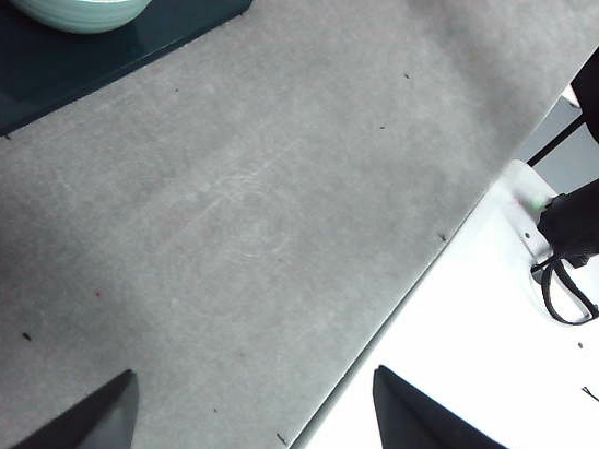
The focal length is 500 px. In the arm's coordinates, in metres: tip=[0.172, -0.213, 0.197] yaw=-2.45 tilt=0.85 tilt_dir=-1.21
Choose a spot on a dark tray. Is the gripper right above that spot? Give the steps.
Dark tray: at (2, 70)
Going straight down, the gripper lands at: (149, 443)
Gap right in the picture ~ -0.112 m
Gap up in the picture ~ 0.212 m
Picture right, in the arm's axes = (cos(yaw), sin(yaw)) = (cos(-2.45), sin(-2.45)) = (-0.770, -0.638)
Picture up, in the arm's axes = (-sin(yaw), cos(yaw)) = (0.638, -0.770)
Move = gap right * picture right + gap up * picture up = -0.112 * (-0.770, -0.638) + 0.212 * (0.638, -0.770) = (0.221, -0.092) m
New position = tip + move = (0.172, -0.213) + (0.221, -0.092) = (0.393, -0.305) m
Length of the move = sqrt(0.221**2 + (-0.092)**2) = 0.239 m
Lined up (within 0.02 m)? 0.239 >= 0.02, so no
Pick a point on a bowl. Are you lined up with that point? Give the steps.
Bowl: at (87, 16)
Going straight down, the gripper lands at: (149, 443)
Gap right in the picture ~ -0.069 m
Gap up in the picture ~ 0.245 m
Picture right, in the arm's axes = (cos(yaw), sin(yaw)) = (cos(-2.45), sin(-2.45)) = (-0.770, -0.638)
Picture up, in the arm's axes = (-sin(yaw), cos(yaw)) = (0.638, -0.770)
Move = gap right * picture right + gap up * picture up = -0.069 * (-0.770, -0.638) + 0.245 * (0.638, -0.770) = (0.209, -0.145) m
New position = tip + move = (0.172, -0.213) + (0.209, -0.145) = (0.381, -0.358) m
Length of the move = sqrt(0.209**2 + (-0.145)**2) = 0.254 m
Lined up (within 0.02 m)? 0.254 >= 0.02, so no
